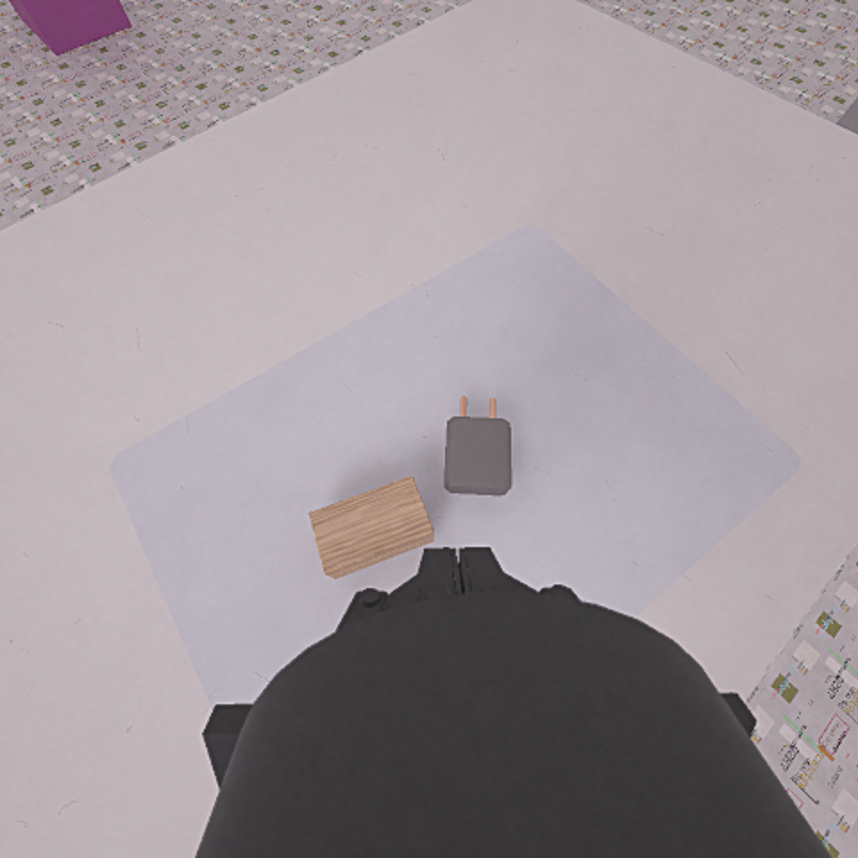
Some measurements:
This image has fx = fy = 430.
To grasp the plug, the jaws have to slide right.
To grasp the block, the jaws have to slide left.
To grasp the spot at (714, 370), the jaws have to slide right.
